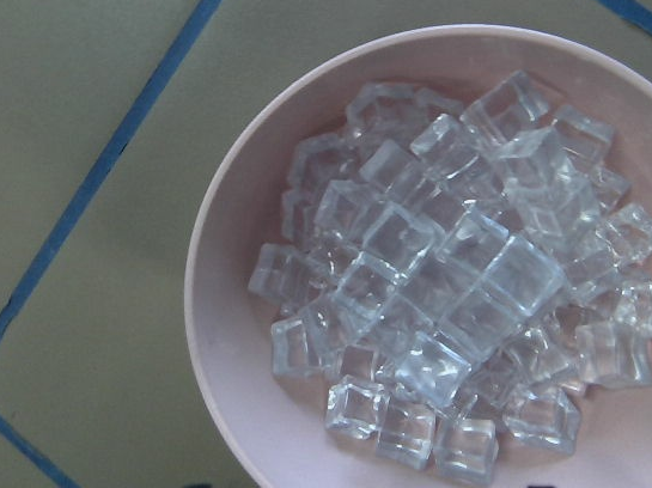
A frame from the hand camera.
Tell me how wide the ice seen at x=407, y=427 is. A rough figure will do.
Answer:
1 in
